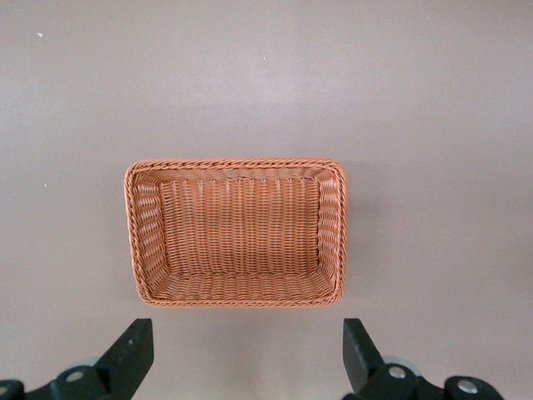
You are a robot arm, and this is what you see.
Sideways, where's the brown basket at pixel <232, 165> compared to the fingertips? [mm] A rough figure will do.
left 44 millimeters
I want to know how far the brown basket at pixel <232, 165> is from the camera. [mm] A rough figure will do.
481 millimeters
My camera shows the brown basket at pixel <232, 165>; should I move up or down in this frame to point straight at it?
up
